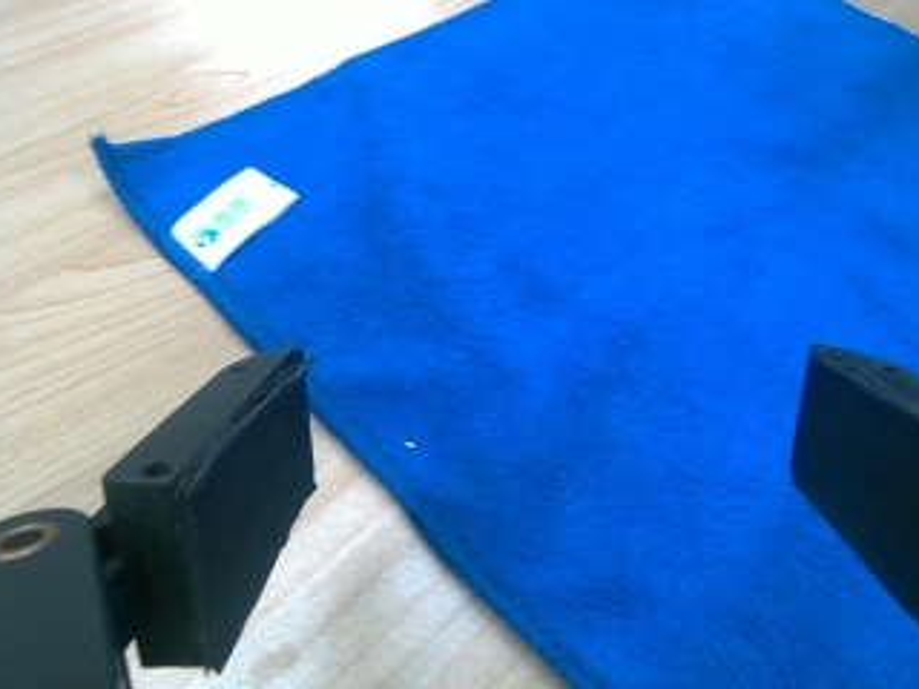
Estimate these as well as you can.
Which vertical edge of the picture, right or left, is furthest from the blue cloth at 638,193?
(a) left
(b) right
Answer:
(a) left
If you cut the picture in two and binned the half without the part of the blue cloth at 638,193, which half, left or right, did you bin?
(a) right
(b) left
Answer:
(b) left
